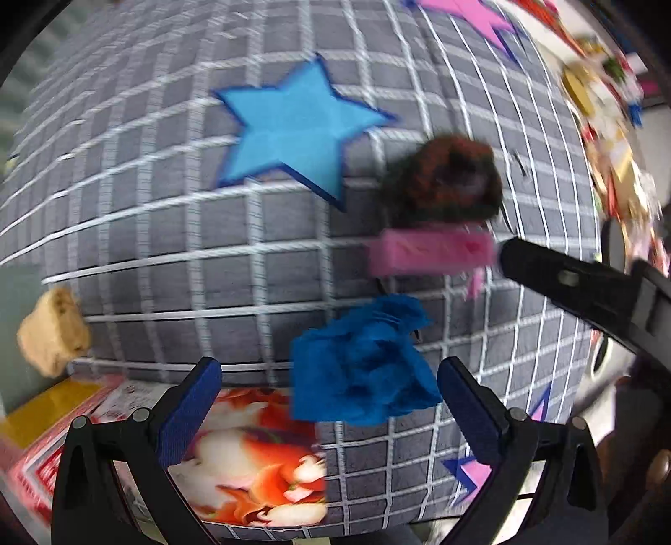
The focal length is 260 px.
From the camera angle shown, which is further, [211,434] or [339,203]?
[339,203]

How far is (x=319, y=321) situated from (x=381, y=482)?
0.173 metres

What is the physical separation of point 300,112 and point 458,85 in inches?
5.76

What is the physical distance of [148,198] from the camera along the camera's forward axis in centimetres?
14.3

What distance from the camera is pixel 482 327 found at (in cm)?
18.1

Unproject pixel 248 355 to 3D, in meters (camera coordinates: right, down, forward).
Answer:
(-0.054, 0.047, 0.163)

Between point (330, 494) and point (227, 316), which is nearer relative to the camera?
point (227, 316)

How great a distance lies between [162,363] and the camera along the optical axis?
15.6cm

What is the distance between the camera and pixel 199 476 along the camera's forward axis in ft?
0.331

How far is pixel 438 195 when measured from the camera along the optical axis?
0.452 ft

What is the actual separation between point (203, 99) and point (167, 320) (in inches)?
6.52

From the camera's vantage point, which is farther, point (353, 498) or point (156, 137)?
point (353, 498)

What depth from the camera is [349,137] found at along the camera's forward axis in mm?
155

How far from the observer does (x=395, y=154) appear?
15.9cm

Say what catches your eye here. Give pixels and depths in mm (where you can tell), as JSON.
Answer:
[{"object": "floral box", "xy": [252, 457], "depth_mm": 104}, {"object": "pink foam block", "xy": [432, 252], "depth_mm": 138}, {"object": "fuzzy brown-red ball", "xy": [449, 180]}, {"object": "crumpled blue cloth", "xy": [361, 361]}, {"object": "grey checked tablecloth", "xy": [168, 252], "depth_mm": 149}, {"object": "blue star", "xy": [294, 130], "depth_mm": 150}]

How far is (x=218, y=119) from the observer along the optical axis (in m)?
0.142

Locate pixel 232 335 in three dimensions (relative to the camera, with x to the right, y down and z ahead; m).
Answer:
(-0.064, 0.033, 0.160)

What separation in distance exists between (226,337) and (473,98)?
0.929 ft
